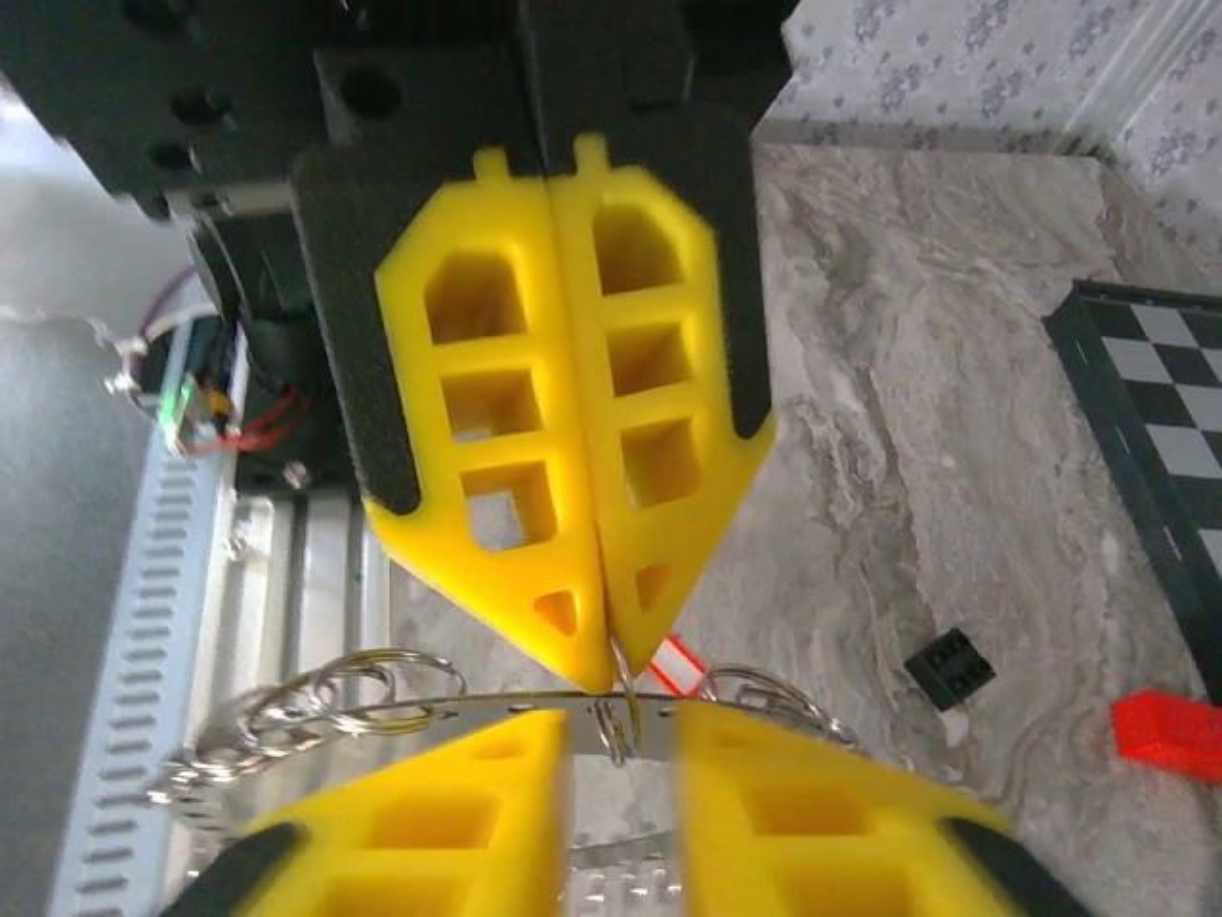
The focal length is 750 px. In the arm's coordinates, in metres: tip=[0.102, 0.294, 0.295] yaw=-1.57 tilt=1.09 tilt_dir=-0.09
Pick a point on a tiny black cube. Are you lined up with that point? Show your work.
Tiny black cube: at (949, 665)
Spot straight below the gripper: (612, 760)
Offset right in the image ≈ 0.221 m
Offset up in the image ≈ 0.118 m
Image right, in the arm's axes = (cos(yaw), sin(yaw)) = (cos(-1.57), sin(-1.57)) = (0.001, -1.000)
Image up, in the arm's axes = (-sin(yaw), cos(yaw)) = (1.000, 0.001)
Move = offset right × image right + offset up × image up = 0.221 × (0.001, -1.000) + 0.118 × (1.000, 0.001) = (0.118, -0.221) m
Target = tip + move = (0.102, 0.294) + (0.118, -0.221) = (0.220, 0.073) m
Distance to move = √(0.118² + (-0.221)²) = 0.251 m
Lined up (within 0.02 m)? 0.251 ≥ 0.02, so no
